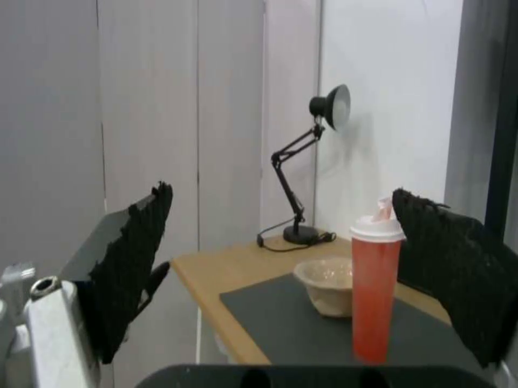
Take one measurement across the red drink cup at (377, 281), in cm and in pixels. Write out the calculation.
Physical span: about 7.1 cm
Opposite edges: (352, 281), (396, 281)
Span in the image = 396 - 352 = 44 px
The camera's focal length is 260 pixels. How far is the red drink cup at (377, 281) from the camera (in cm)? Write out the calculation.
Distance = focal length * physical span / span in the image = 260 * 7.1 / 44 = 42.0 cm
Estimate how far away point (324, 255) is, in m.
0.940
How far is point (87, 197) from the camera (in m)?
1.088
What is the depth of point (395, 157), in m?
0.914
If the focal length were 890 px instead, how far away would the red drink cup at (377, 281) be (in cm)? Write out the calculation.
Distance = focal length * physical span / span in the image = 890 * 7.1 / 44 = 143.6 cm
